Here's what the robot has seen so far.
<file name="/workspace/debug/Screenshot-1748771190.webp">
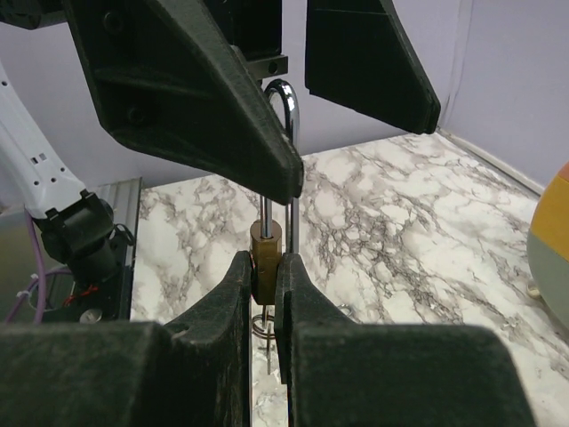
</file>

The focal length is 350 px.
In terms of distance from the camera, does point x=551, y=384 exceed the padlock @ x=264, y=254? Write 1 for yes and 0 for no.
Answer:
1
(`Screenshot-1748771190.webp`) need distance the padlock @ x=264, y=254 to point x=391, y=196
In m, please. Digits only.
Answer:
0.576
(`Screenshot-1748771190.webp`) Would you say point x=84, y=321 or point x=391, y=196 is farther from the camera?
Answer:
point x=391, y=196
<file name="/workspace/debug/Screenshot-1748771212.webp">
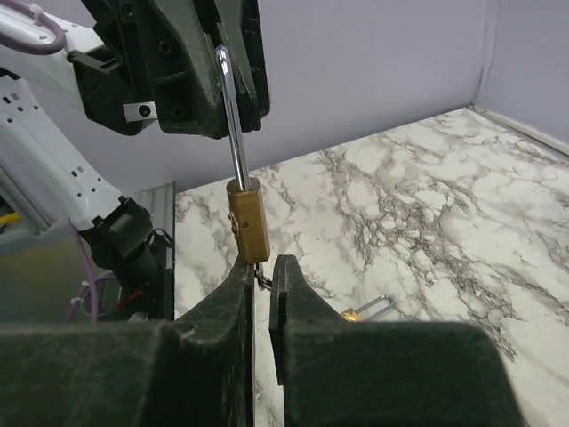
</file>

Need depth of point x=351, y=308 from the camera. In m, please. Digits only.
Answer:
0.450
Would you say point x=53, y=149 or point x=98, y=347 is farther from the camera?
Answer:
point x=53, y=149
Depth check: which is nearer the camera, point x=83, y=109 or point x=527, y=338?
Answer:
point x=83, y=109
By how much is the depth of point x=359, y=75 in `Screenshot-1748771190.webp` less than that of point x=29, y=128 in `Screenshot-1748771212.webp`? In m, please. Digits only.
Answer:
0.256
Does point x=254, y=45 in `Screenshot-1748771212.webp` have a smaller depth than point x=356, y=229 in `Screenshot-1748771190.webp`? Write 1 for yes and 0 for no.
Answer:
1
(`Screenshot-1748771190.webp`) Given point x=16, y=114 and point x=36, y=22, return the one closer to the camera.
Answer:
point x=36, y=22
